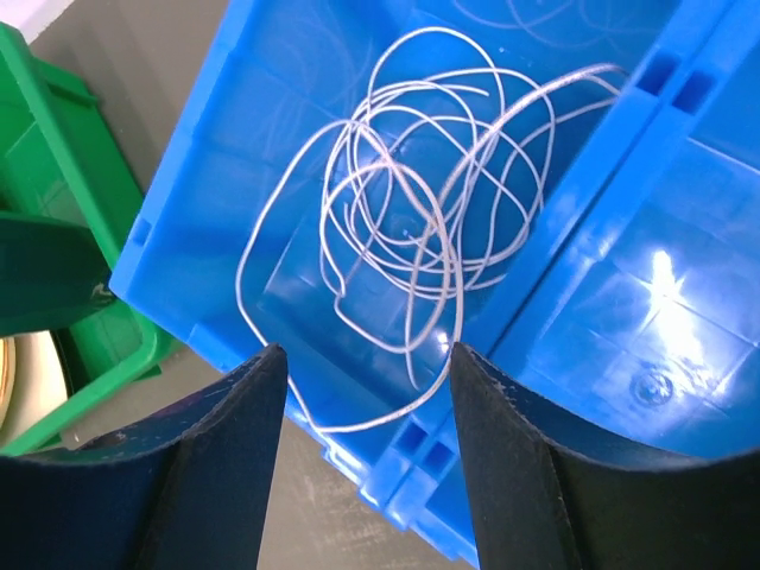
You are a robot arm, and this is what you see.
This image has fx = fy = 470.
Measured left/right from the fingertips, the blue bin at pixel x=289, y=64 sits 3.7 cm to the left.
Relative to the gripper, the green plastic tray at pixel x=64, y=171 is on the left.
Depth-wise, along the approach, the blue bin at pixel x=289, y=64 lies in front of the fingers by 13.0 cm.
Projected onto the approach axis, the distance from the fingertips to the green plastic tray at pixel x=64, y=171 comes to 15.2 cm.
